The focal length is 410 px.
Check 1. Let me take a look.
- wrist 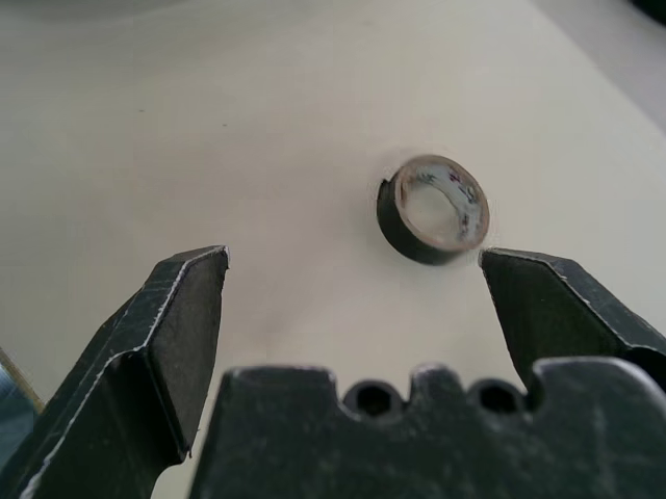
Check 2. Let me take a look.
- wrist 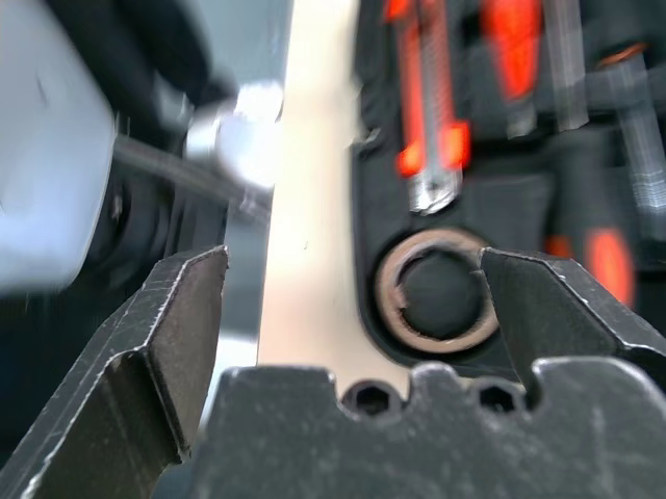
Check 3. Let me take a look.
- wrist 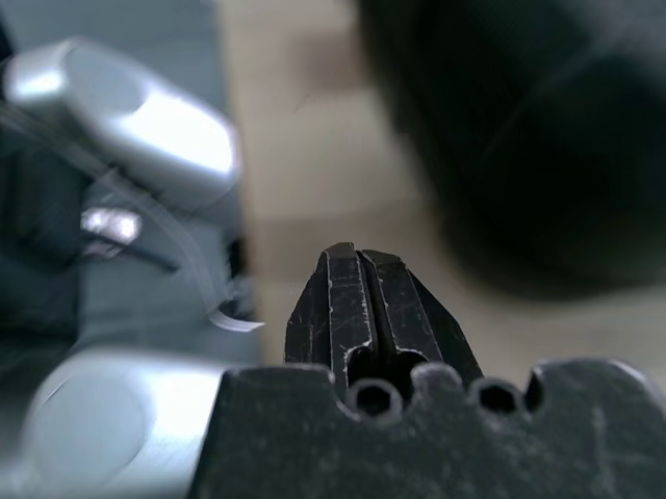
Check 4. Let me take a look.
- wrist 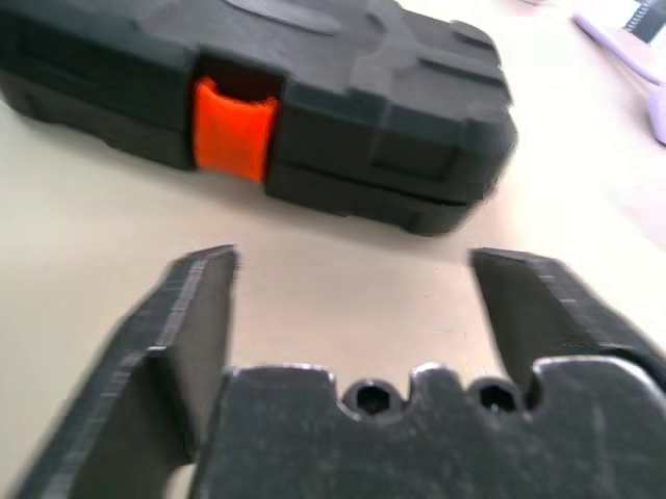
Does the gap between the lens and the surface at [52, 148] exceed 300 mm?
No
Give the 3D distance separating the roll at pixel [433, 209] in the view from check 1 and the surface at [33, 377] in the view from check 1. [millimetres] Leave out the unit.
179
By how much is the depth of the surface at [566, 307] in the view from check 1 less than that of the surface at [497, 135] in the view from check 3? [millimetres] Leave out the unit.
71
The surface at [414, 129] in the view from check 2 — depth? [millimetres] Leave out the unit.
191
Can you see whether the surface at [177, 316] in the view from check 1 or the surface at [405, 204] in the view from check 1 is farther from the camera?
surface at [405, 204] in the view from check 1
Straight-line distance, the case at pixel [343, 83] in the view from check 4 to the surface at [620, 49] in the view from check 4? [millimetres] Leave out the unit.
502
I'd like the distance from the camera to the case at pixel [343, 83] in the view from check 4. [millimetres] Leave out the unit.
157
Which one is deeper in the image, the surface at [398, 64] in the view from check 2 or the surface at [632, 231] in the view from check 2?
surface at [398, 64] in the view from check 2
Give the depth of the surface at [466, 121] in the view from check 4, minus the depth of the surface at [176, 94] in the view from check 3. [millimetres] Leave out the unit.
-206
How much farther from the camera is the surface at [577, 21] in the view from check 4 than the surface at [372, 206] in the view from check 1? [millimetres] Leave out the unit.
327
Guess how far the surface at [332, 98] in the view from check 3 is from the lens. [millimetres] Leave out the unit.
210
